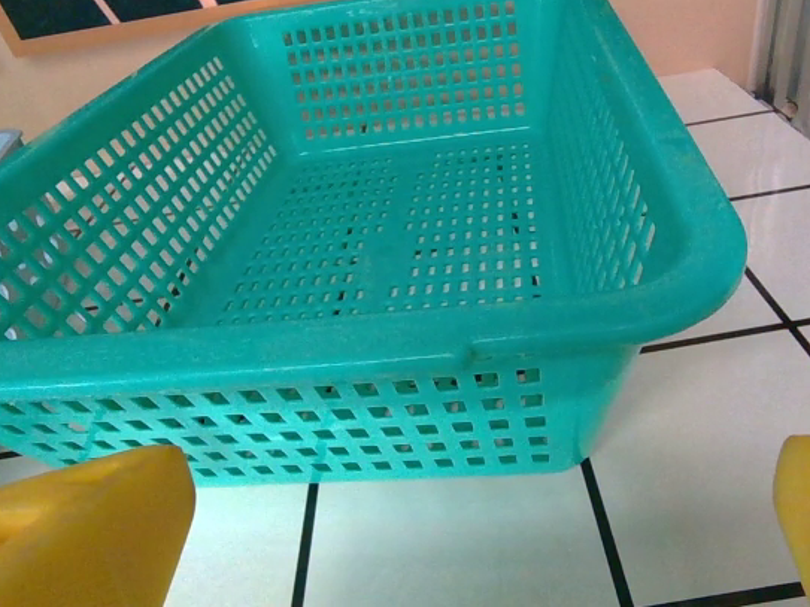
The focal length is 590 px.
Prompt: Distance from the jaw tips to the teal basket near [366, 237] along the approach axis (mm)?
Response: Roughly 245 mm.

Prompt: lateral offset of the teal basket near [366, 237] from the gripper fingers (mm)?
Response: Left 62 mm.

